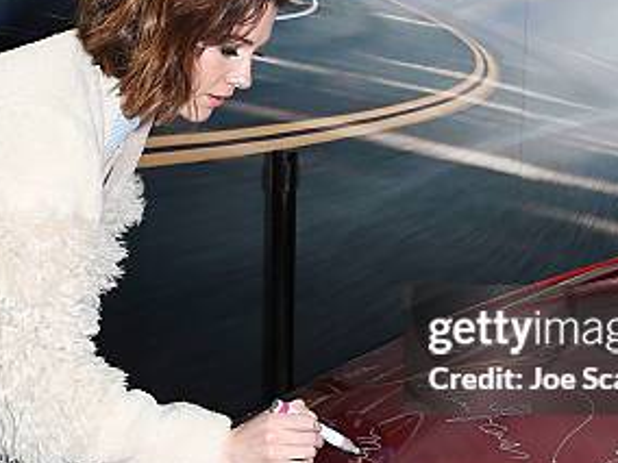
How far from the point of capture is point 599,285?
1.64 m

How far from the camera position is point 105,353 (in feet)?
12.4

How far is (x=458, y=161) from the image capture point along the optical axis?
328 cm

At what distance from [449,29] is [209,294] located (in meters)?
1.06

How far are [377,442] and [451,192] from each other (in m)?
2.05

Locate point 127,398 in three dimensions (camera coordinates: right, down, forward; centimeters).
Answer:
(-16, 15, 109)

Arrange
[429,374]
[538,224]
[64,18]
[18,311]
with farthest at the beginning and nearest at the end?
[64,18], [538,224], [429,374], [18,311]

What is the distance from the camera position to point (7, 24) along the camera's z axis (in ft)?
12.6

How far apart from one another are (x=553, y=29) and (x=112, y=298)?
159 cm

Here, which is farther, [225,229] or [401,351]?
[225,229]

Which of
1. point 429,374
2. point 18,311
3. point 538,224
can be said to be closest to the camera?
point 18,311

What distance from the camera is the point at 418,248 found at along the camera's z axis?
3.37m

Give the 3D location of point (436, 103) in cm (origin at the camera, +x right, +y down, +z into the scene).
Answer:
(35, -35, 331)

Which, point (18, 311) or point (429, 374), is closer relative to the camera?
point (18, 311)

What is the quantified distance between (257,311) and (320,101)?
65 cm

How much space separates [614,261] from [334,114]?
180cm

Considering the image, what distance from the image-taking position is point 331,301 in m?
3.47

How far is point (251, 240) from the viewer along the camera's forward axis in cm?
356

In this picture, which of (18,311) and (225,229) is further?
(225,229)

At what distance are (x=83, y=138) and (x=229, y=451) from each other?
12.6 inches

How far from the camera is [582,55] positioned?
10.2 feet

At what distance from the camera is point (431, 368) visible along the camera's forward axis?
150 centimetres

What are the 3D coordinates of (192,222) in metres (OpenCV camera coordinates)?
(-0.35, -0.03, 3.61)
